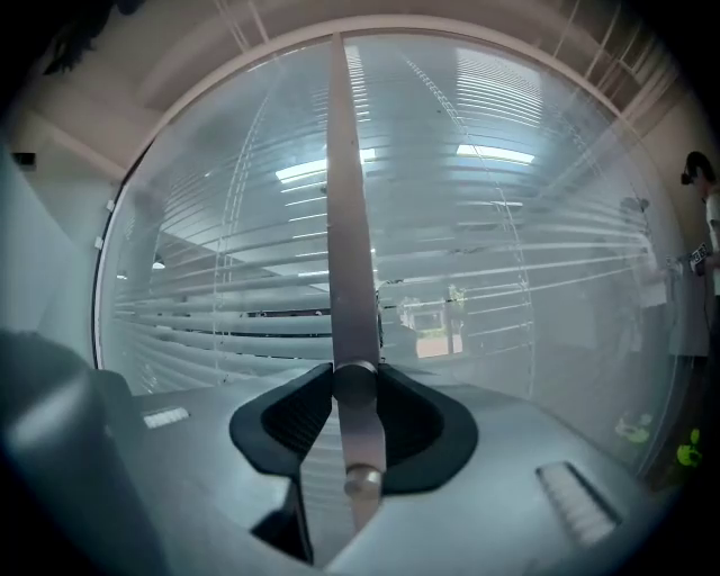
Prompt: Taking depth into account, what's the distance between the point at (217, 341) and the metal frame post located at (347, 225) in inches? Just the number.
Response: 8.5

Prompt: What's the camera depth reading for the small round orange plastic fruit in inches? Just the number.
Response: No small round orange plastic fruit in this image.

Prompt: What's the depth to the point at (349, 405) in inches? Just the number.
Response: 4.1

